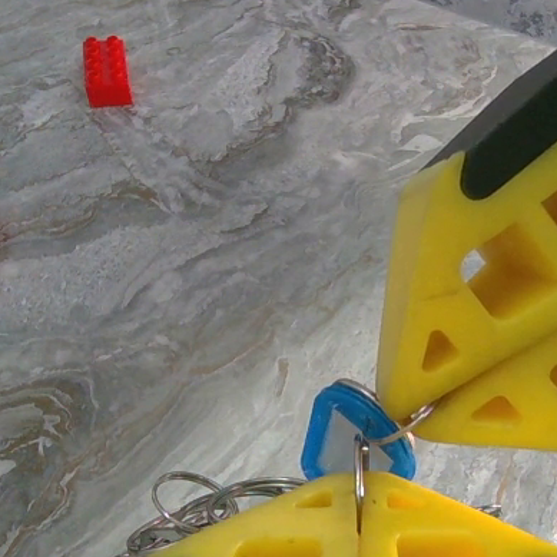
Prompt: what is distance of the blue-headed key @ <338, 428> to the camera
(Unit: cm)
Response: approximately 10.1 centimeters

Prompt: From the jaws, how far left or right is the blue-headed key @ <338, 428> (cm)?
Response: 0.3 centimeters left

